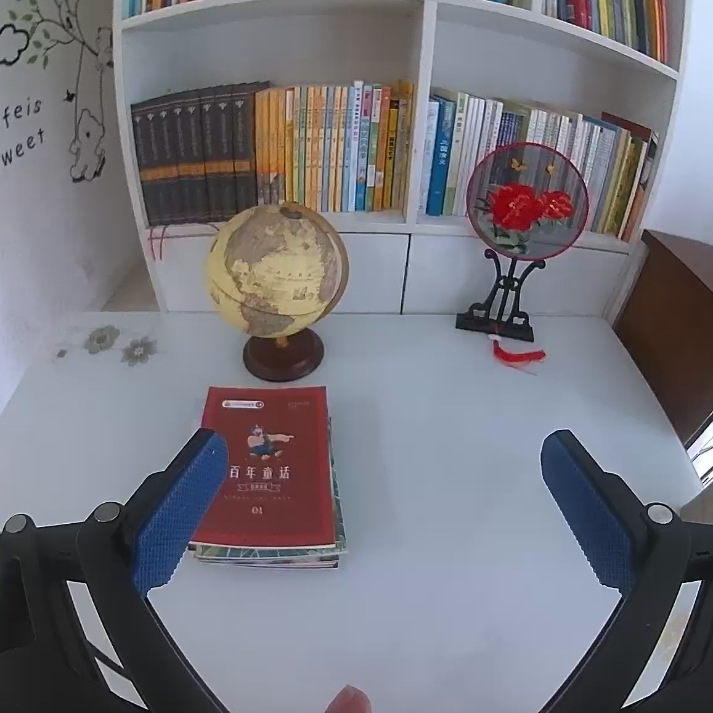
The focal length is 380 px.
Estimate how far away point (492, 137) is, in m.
0.586
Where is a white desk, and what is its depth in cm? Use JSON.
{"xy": [447, 529], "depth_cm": 42.1}
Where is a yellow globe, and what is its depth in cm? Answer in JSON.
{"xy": [278, 282], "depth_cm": 45.8}
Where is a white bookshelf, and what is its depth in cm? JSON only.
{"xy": [423, 97], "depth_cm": 49.6}
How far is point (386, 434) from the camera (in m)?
0.531
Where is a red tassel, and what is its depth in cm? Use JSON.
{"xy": [518, 356], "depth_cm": 66.9}
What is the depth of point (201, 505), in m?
0.088
